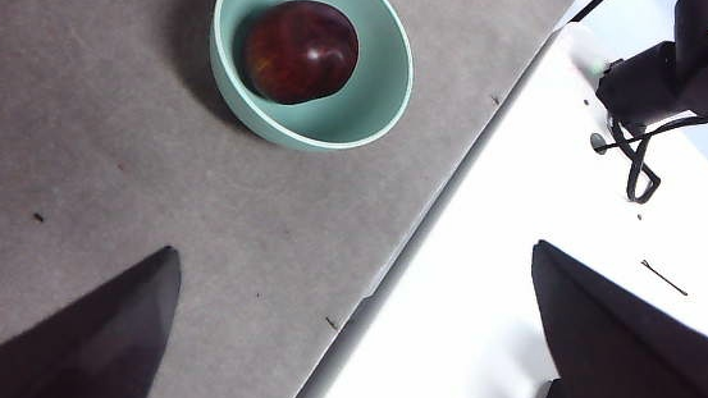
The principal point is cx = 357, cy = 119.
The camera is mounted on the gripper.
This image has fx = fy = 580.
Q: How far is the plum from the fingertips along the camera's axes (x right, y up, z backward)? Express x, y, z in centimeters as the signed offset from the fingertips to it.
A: [-3.3, 6.6, -18.8]
